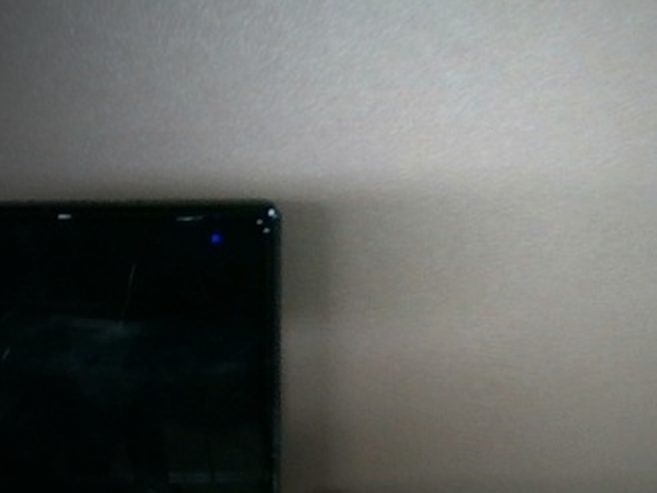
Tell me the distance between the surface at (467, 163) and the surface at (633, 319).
About 5.1 cm

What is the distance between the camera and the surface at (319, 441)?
About 17.3 cm

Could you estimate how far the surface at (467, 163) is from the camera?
About 16.7 cm

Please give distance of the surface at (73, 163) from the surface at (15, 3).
About 3.4 cm

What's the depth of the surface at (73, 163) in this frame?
About 15.6 cm

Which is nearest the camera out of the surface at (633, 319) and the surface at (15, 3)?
The surface at (15, 3)

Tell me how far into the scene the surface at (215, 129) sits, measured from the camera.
About 15.9 cm

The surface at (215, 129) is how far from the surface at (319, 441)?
About 7.2 cm

